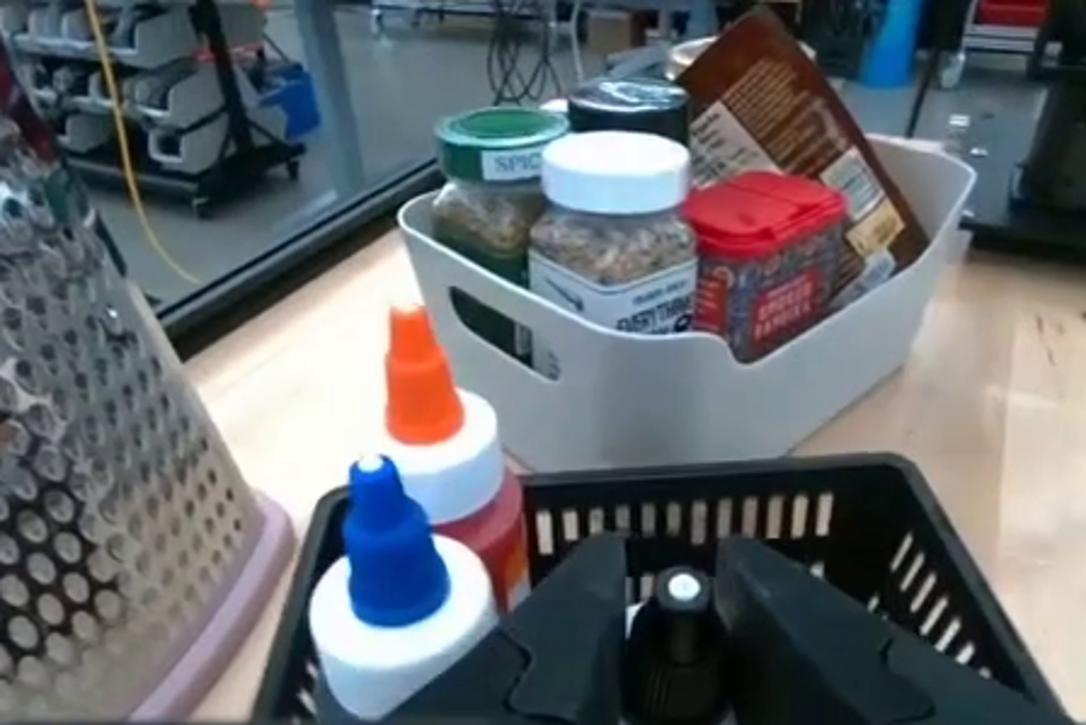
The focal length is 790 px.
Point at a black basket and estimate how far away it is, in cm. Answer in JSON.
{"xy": [842, 512], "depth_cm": 21.2}
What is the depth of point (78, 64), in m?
2.443
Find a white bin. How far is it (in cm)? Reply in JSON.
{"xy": [653, 398], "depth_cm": 22.3}
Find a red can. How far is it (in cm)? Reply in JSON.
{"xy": [767, 217], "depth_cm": 26.1}
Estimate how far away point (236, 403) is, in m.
0.326
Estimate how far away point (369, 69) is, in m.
3.793
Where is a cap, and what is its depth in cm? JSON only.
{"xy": [398, 580], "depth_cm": 11.4}
